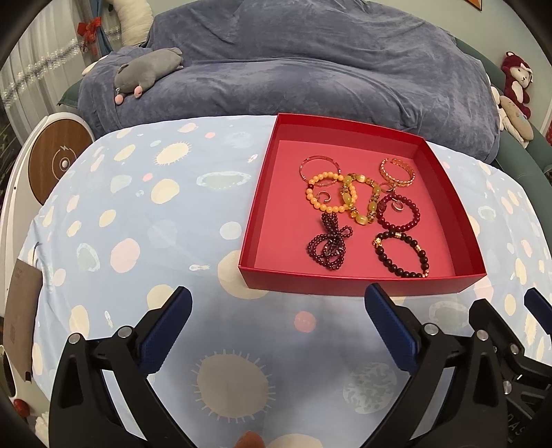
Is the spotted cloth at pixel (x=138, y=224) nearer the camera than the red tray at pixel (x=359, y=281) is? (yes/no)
No
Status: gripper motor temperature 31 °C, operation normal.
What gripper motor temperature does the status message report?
31 °C
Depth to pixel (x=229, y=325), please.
It's roughly 167 mm from the lens.
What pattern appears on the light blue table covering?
Pale dots of varying sizes
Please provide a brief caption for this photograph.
Beaded jewellery in a red tray
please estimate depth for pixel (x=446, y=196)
I'd estimate 212 mm.
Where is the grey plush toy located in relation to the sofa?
The grey plush toy is on the grey-covered sofa, towards its left side.
